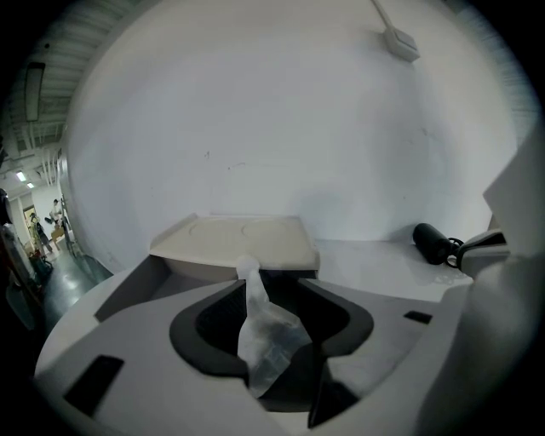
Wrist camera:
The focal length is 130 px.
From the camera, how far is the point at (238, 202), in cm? 31.0 cm
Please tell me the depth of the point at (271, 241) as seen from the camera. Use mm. 182 mm
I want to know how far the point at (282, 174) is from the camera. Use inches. 10.8 in
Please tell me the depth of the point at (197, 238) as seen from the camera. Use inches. 7.6 in
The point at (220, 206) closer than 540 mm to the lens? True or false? True
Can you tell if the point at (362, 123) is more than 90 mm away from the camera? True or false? True
